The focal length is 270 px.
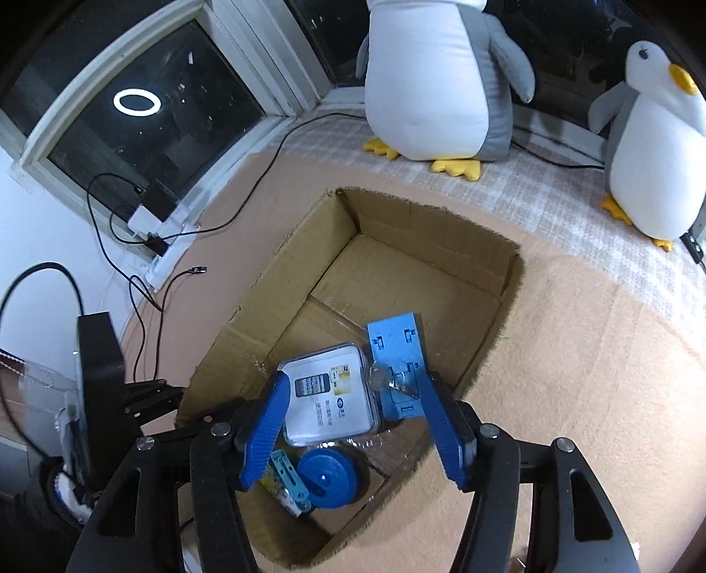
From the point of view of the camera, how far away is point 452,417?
0.081m

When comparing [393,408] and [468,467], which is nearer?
[468,467]

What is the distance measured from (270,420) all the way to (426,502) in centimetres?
15.0

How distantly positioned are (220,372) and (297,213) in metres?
0.210

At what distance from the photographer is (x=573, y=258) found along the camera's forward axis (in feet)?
0.598

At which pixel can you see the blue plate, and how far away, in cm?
[397, 353], 19.8 cm

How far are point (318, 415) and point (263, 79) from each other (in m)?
0.578

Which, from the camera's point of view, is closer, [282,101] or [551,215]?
[551,215]

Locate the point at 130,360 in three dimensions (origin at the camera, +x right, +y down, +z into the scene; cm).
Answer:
(-38.8, 9.3, 35.0)

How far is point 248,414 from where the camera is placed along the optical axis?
8.3cm

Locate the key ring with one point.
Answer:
(391, 379)

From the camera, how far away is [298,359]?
0.686 ft

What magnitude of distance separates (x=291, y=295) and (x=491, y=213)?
8.07 inches

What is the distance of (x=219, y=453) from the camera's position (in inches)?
2.46

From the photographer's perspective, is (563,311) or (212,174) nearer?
(563,311)

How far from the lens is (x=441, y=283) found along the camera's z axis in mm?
215

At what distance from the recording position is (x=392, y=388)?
0.190 m

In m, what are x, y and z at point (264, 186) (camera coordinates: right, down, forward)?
(-0.138, -0.186, 0.378)

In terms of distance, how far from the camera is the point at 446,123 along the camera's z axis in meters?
0.215
